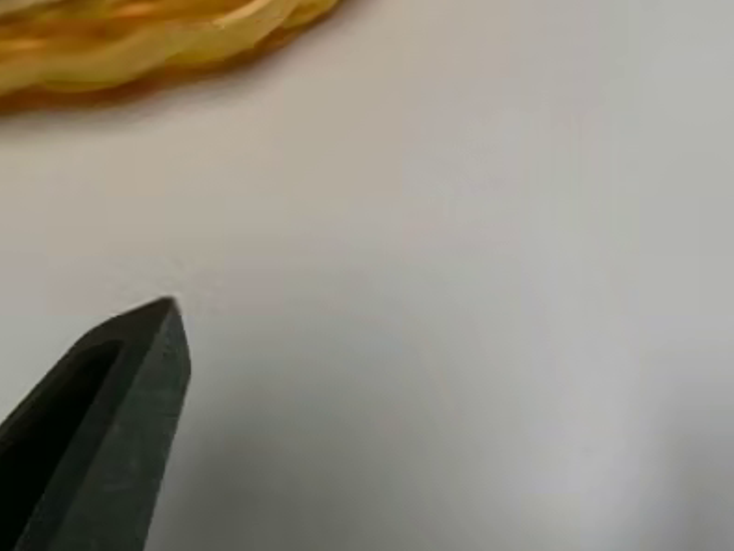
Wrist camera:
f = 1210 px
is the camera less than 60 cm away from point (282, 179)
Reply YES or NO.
YES

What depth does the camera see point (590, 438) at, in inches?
9.0 in

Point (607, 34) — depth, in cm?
26.7 cm

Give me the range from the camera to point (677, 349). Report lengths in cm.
23.4 cm

